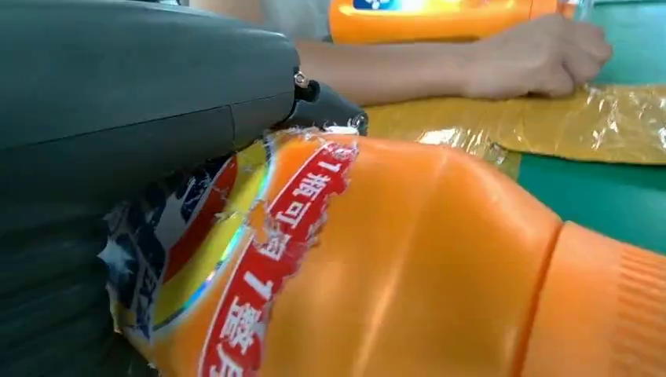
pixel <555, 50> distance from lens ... 10.9 in
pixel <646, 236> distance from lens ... 7.0 in
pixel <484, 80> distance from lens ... 11.7 in
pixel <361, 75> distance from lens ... 12.4 in
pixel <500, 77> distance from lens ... 11.4 in
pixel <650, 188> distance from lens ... 8.0 in
